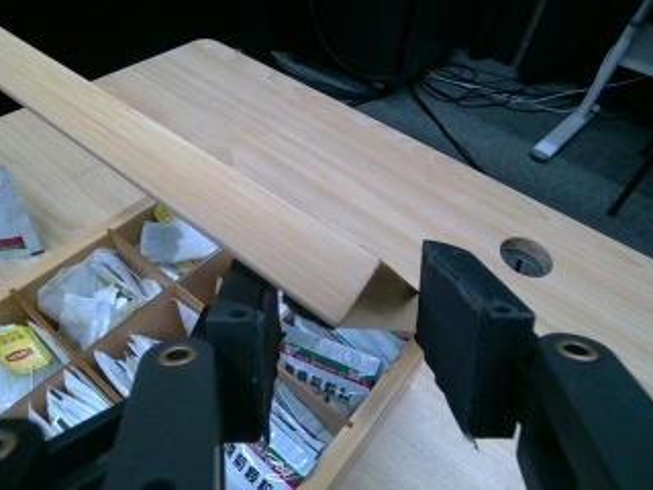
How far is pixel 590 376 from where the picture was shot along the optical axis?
6.2cm

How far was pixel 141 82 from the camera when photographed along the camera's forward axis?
0.574 m

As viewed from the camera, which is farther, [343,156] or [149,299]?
[343,156]

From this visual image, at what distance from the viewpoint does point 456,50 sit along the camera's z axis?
7.291ft

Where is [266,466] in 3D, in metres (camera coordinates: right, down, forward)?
(-0.030, 0.108, 0.215)

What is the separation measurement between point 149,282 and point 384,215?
0.240m

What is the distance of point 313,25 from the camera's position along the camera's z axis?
1.784m

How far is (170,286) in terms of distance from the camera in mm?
277

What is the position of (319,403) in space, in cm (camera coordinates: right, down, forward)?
(-0.4, 8.7, 24.5)

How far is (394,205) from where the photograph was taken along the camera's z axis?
0.459 metres

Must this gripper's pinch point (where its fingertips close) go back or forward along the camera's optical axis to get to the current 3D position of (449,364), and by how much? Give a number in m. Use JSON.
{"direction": "back", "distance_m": 0.029}

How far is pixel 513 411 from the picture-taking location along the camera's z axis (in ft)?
0.246

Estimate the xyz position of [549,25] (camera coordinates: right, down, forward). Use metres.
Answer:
(0.967, -0.951, 1.937)

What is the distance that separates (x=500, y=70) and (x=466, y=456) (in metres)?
2.185

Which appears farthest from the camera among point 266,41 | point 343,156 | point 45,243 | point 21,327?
point 266,41

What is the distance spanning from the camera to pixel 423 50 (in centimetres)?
189.9

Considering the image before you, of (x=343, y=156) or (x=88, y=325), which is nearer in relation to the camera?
(x=88, y=325)

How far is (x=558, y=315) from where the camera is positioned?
0.385 meters

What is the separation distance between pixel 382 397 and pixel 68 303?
0.206 m

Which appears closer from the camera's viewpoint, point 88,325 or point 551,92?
point 88,325

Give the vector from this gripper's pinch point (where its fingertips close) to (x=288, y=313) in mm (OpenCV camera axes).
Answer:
(-29, 36, 162)

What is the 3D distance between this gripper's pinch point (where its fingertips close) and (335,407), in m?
0.160

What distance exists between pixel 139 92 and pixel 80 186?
0.606ft

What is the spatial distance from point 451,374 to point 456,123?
72.51 inches

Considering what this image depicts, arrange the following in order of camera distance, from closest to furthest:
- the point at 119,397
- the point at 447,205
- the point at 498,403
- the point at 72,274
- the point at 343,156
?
the point at 498,403
the point at 119,397
the point at 72,274
the point at 447,205
the point at 343,156

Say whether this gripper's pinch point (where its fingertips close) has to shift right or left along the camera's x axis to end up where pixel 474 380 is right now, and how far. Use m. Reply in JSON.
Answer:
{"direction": "right", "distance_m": 0.019}

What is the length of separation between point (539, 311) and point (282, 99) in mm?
391
